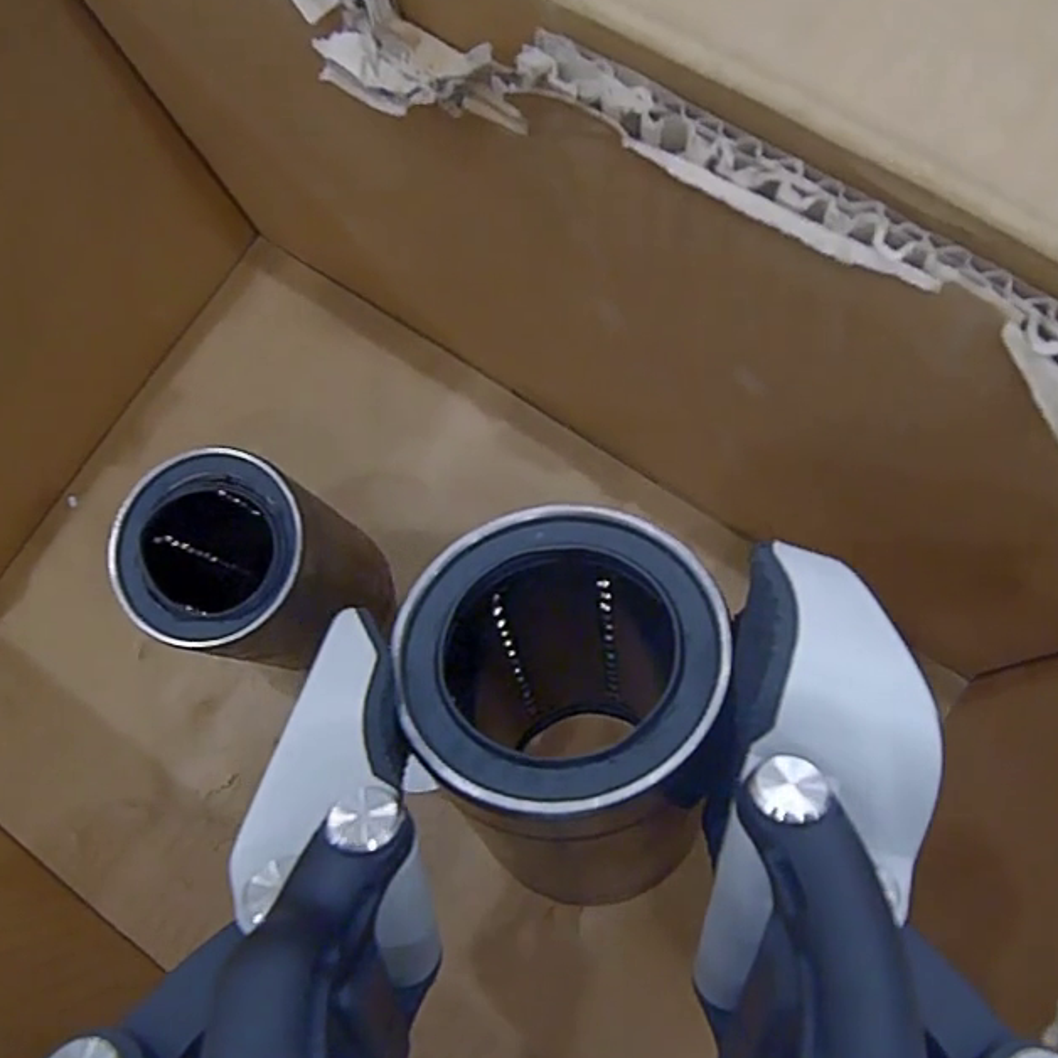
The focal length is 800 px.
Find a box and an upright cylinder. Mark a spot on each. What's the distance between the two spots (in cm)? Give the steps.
Box: pixel (726, 268), depth ~ 13.0 cm
Upright cylinder: pixel (568, 804), depth ~ 10.2 cm
Difference across the image ~ 8.4 cm
Depth difference = 13.0 - 10.2 = 2.8 cm
Straight-line distance = sqrt(difference across the image**2 + depth difference**2) = sqrt(8.4**2 + 2.8**2) = 8.9 cm
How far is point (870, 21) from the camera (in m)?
0.103
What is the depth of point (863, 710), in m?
0.085
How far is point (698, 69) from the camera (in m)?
0.107
